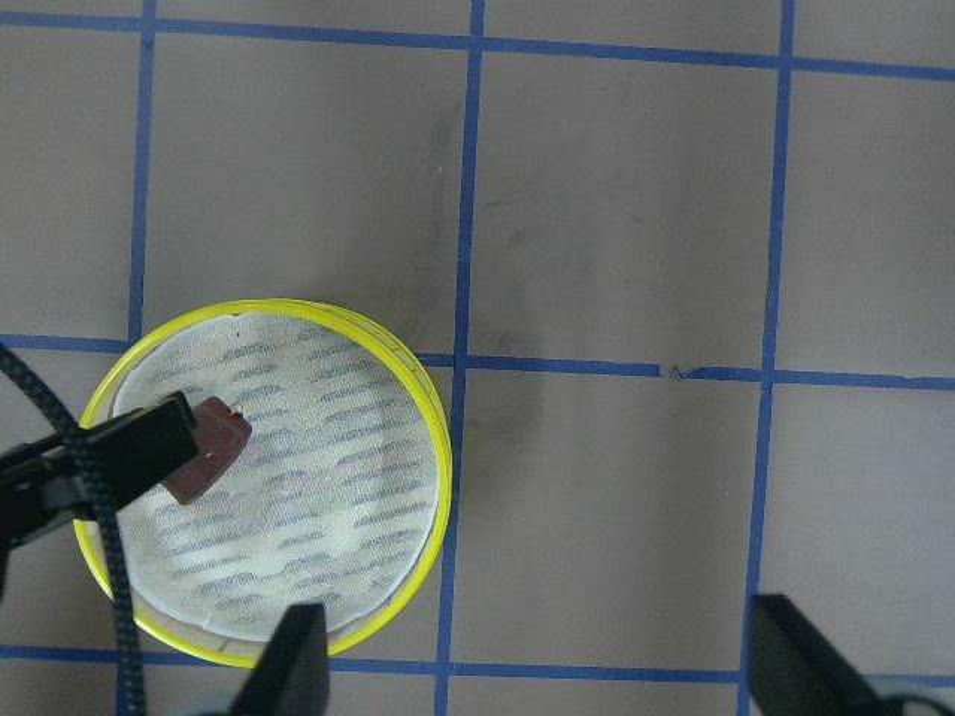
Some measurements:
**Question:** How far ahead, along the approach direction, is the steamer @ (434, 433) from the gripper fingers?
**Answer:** about 25.3 cm

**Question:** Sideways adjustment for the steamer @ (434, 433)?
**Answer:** left 4.0 cm

